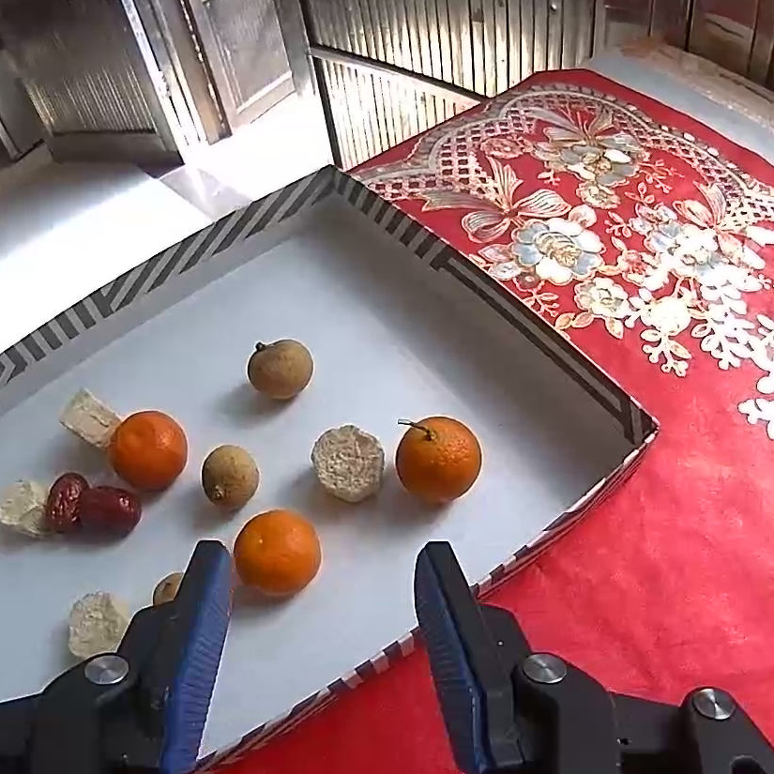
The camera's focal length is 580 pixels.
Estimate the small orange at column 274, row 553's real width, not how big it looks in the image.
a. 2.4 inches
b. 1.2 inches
b
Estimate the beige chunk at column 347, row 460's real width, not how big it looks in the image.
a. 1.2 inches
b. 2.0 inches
a
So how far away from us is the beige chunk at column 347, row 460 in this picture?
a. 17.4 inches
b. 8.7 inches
b
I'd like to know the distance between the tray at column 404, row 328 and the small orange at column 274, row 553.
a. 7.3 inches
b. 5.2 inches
b
